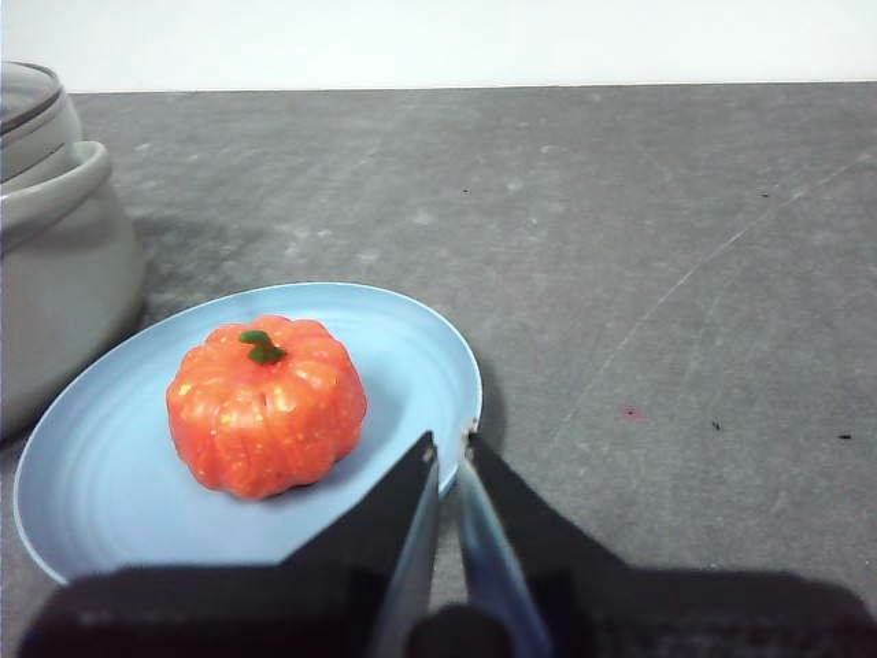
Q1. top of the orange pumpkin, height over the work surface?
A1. Its top is 6.6 cm up.

